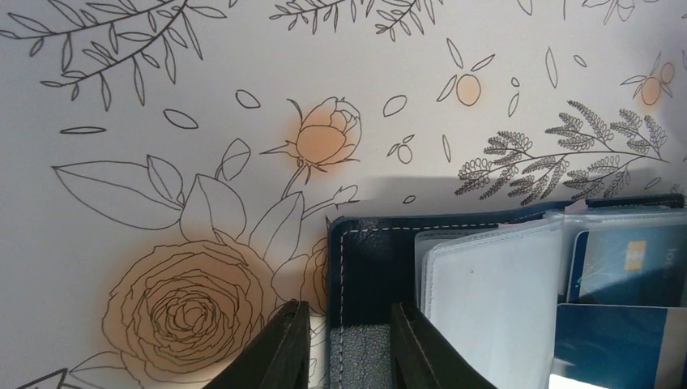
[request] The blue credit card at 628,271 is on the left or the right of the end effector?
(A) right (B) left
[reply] A
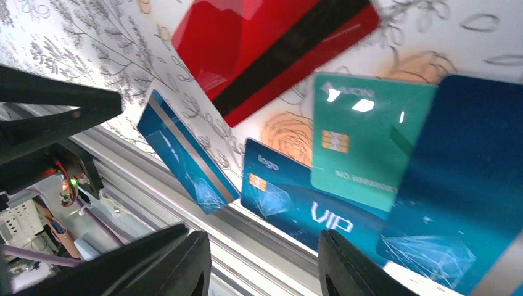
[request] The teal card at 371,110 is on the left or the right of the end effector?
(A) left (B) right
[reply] B
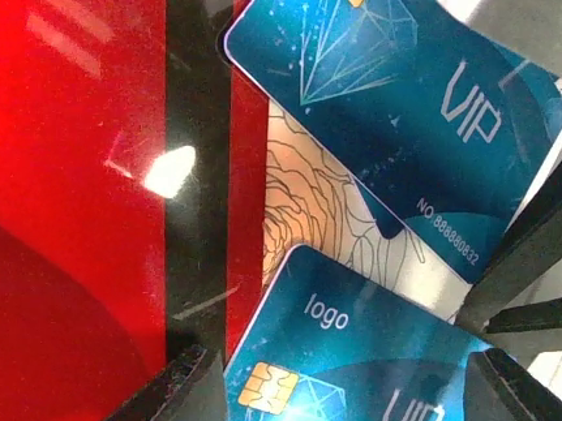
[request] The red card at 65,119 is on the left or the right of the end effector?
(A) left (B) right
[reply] A
